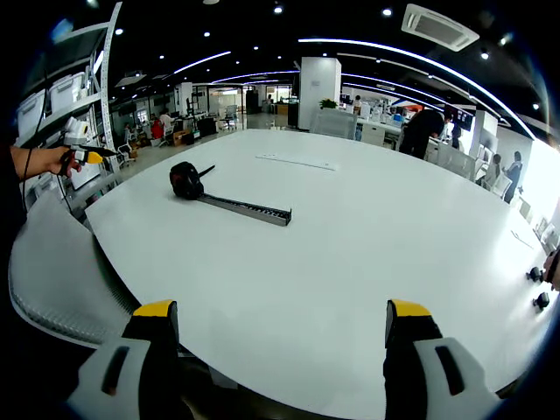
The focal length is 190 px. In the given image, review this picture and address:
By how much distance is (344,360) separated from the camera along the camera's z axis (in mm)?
147

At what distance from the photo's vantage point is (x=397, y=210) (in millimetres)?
387

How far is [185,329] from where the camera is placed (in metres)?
0.170

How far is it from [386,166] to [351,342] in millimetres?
696

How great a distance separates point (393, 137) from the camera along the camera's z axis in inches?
115.20

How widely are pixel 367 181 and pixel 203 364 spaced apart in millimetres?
576

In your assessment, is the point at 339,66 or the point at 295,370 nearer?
the point at 295,370

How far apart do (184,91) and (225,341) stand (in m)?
6.716

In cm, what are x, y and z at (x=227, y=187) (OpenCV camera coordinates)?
(-14.0, -7.6, 45.7)

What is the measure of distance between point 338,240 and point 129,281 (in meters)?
0.360

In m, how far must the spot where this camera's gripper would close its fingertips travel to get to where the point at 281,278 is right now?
0.119

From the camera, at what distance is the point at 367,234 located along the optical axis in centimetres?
31.9

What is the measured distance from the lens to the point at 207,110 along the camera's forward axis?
4.898 meters

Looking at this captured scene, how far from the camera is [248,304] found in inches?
8.22

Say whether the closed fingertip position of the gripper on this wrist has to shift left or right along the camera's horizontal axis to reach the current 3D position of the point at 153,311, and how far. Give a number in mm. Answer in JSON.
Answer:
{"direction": "left", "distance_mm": 78}

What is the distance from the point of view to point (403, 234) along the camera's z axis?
316 mm

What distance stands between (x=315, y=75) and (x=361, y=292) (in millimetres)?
6017

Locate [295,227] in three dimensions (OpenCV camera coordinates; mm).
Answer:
(23, 19, 332)

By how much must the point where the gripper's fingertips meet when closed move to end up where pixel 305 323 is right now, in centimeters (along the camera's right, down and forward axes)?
(2.3, 6.1, 6.3)

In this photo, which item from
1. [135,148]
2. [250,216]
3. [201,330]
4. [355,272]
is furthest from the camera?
[135,148]

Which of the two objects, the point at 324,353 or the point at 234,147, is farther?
the point at 234,147

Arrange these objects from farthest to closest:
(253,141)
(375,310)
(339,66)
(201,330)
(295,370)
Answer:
(339,66) > (253,141) > (375,310) > (201,330) > (295,370)

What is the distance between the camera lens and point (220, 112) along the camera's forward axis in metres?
4.979

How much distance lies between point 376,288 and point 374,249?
3.20 inches

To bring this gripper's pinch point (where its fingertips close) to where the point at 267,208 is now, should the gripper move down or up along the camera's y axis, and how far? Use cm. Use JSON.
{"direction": "up", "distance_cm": 7.8}

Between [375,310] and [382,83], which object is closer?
[375,310]

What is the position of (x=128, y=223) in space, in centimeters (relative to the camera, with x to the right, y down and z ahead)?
(-36.9, 1.5, 33.0)
